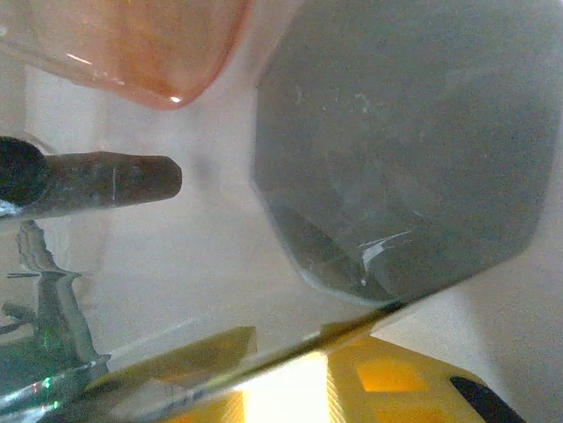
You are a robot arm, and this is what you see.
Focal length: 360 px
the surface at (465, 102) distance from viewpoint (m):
0.073
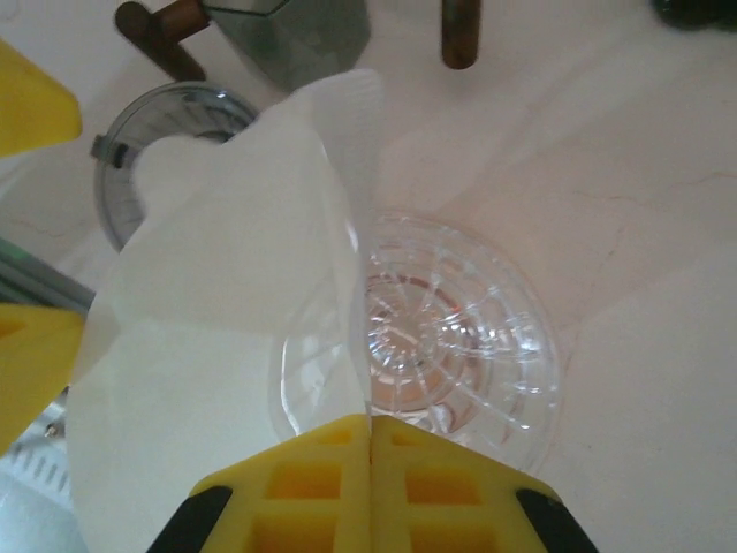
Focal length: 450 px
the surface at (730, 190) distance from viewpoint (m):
0.273
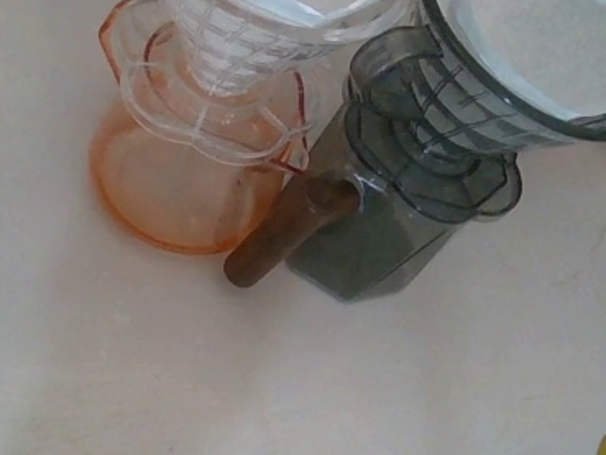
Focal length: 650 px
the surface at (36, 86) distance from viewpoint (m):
0.349
